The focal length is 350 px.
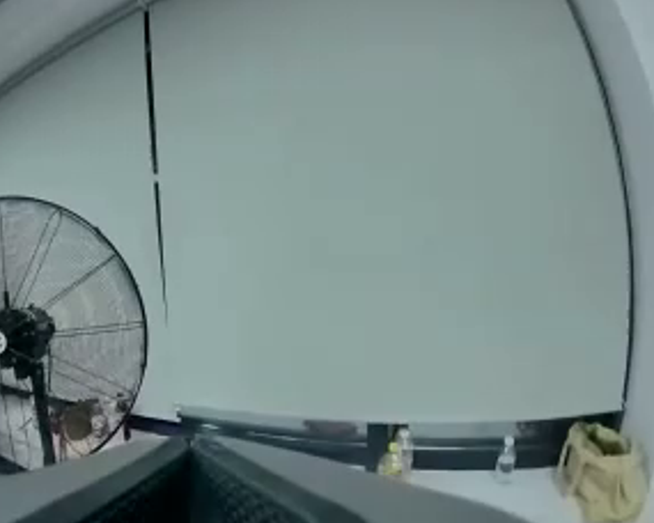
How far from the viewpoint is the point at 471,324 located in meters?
1.170

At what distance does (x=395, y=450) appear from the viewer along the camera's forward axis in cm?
110.3

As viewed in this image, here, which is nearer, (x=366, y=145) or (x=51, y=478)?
(x=51, y=478)

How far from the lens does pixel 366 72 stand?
47.50 inches

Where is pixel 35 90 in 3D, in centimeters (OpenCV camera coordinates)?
(-157.9, -105.0, 140.0)

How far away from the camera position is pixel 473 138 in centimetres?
117.0

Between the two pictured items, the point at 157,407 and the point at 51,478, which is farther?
the point at 157,407

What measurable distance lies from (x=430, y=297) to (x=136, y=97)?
4.734 ft

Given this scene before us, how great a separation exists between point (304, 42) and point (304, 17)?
116 millimetres

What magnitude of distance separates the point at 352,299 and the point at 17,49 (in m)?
2.223

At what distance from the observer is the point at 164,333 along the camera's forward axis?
129.6 cm

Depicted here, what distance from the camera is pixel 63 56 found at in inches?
54.02

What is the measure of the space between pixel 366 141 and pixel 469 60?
18.43 inches

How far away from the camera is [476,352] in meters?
1.168

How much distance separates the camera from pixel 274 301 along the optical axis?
1.241 m

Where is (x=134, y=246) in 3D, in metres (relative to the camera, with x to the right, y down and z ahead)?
(-0.803, -0.069, 1.312)

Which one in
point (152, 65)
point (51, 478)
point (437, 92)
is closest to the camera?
point (51, 478)

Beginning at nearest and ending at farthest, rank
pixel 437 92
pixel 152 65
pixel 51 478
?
pixel 51 478 → pixel 437 92 → pixel 152 65

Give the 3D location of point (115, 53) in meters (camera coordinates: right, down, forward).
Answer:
(-0.940, -1.052, 1.328)

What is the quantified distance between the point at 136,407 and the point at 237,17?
5.866ft

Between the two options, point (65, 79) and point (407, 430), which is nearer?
point (407, 430)

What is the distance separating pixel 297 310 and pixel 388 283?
1.057 ft

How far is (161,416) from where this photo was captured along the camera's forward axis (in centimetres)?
132.8
